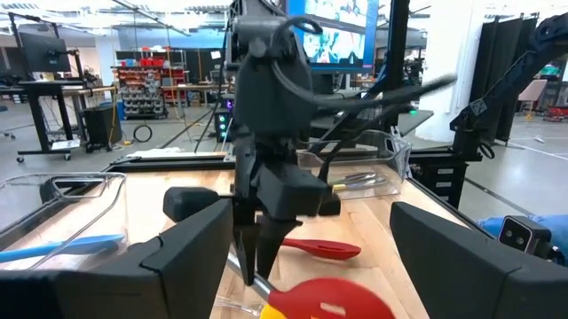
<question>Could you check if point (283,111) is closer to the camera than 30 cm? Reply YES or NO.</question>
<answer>YES</answer>
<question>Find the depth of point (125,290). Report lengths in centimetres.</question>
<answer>4.7 cm</answer>
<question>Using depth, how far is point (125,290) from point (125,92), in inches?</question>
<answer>195.6 in</answer>
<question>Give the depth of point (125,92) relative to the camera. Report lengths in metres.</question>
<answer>4.271 m</answer>
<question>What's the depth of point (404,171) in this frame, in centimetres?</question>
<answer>58.6 cm</answer>
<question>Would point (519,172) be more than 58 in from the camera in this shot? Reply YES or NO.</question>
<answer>YES</answer>
